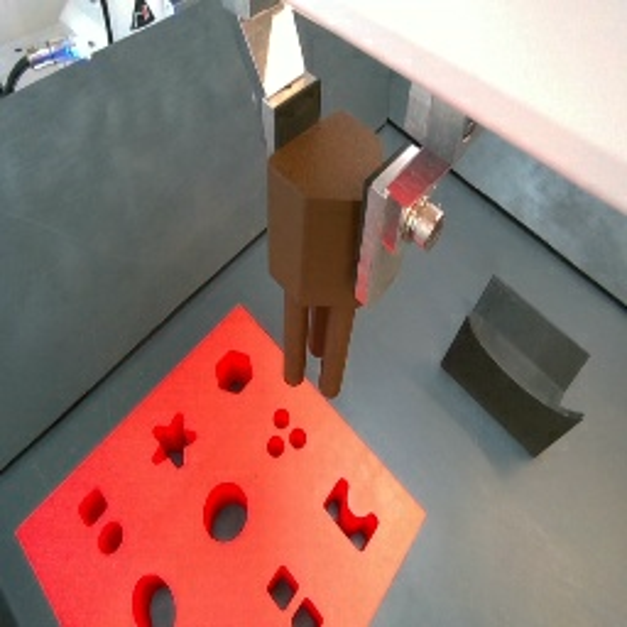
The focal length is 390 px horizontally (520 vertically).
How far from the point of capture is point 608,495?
15.18 inches

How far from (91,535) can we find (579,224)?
1.944 feet

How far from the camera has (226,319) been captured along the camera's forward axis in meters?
0.381

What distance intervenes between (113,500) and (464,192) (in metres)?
0.533

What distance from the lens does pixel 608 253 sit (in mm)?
477

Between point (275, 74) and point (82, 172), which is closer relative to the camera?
point (275, 74)

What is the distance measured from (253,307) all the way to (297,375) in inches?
10.22

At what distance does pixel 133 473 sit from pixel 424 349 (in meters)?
0.317

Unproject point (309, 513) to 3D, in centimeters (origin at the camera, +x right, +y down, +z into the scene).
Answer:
(0.3, 12.0, 31.0)

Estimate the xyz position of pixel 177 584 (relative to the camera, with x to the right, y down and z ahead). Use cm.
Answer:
(-9.5, 14.8, 28.1)

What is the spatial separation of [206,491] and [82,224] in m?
0.231

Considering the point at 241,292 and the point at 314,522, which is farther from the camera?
the point at 241,292

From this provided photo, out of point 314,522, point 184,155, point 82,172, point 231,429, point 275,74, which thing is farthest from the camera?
point 184,155

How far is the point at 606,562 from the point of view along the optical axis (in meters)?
0.358

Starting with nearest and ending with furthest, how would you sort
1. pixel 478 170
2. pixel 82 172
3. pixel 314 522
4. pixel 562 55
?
pixel 562 55, pixel 314 522, pixel 82 172, pixel 478 170

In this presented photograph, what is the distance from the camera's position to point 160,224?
417mm

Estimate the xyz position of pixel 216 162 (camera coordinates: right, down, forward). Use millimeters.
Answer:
(-105, -135, 450)

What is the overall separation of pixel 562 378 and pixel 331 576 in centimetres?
31.5

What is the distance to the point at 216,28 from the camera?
1.418 ft

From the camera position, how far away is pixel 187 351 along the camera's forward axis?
0.420m

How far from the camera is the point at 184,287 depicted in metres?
0.437

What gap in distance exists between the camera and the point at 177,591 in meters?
0.279

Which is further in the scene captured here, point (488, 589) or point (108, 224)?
point (108, 224)
